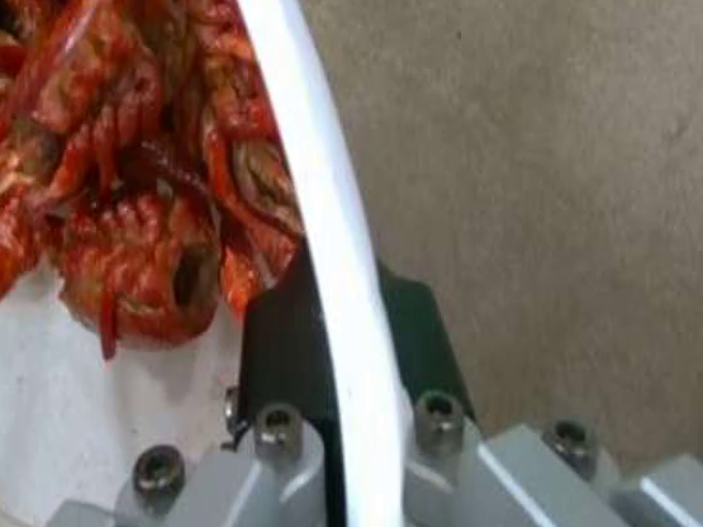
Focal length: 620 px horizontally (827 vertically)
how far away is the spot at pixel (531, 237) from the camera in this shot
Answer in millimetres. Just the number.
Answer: 726
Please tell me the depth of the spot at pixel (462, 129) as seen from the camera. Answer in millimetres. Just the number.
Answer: 716
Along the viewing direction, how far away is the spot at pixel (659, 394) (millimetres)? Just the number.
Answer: 730
